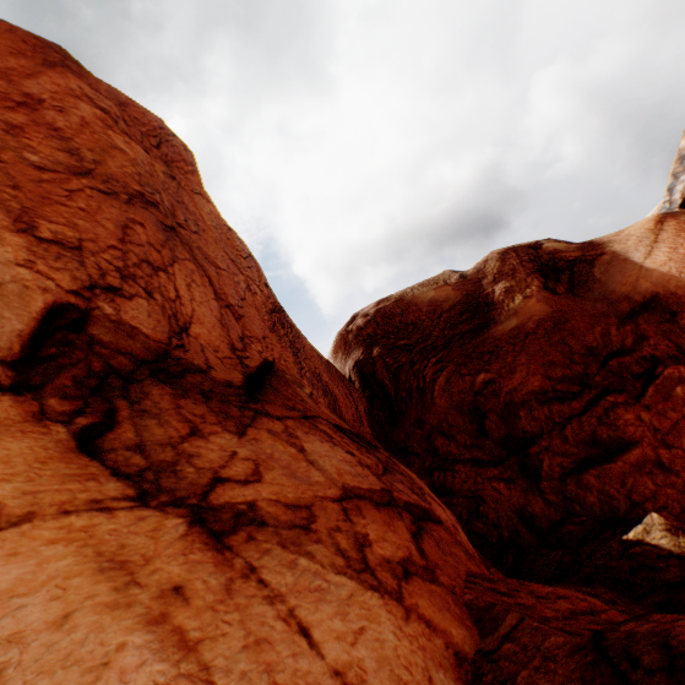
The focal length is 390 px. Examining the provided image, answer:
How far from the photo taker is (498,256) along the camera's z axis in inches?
614

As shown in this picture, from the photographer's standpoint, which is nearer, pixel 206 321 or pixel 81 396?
pixel 81 396

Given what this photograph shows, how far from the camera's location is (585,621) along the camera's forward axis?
3.33m

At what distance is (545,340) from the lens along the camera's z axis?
42.1 feet

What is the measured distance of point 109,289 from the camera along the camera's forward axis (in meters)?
5.20

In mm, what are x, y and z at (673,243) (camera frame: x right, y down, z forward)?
(10169, -3061, 12017)

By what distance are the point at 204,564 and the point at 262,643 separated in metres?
0.67

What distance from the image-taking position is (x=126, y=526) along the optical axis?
9.38 feet

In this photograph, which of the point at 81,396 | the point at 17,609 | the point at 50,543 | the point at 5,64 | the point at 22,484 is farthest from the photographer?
the point at 5,64

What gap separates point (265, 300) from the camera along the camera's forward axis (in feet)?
34.7

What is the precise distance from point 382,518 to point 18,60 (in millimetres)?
9953

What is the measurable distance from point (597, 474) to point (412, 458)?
5394 mm

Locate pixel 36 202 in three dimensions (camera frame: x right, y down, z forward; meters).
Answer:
(-4.08, -1.86, 5.15)

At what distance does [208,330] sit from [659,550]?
1013 cm

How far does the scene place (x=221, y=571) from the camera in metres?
2.81

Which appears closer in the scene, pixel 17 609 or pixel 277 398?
pixel 17 609

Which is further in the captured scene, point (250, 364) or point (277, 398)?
point (250, 364)

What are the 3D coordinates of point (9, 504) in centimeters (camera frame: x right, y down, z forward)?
(-224, 109, 266)

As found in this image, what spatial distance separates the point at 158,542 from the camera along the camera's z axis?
284 cm

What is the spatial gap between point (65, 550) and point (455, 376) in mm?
12515

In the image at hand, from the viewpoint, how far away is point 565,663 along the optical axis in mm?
2711

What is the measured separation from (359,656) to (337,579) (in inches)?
21.6

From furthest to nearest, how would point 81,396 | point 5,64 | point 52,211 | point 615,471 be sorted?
point 615,471 > point 5,64 > point 52,211 > point 81,396
